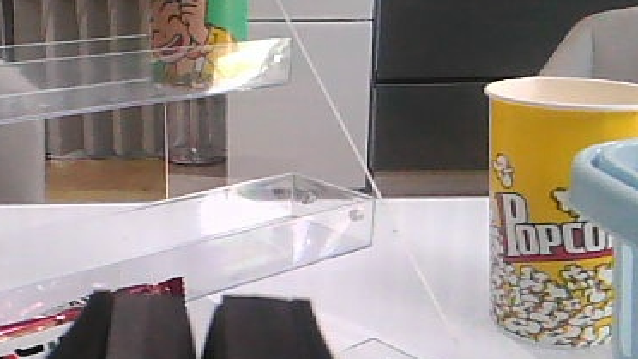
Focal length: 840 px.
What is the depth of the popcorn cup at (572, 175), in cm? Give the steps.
True span ≈ 19.8 cm
Edges: (558, 346), (581, 78)
Span in the image = sqrt((581 - 558)^2 + (346 - 78)^2) = 269 px
Distance = focal length * true span / span in the image = 840 * 19.8 / 269 = 61.8 cm
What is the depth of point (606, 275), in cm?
58.4
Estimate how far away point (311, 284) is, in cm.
72.5
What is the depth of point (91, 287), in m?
0.389
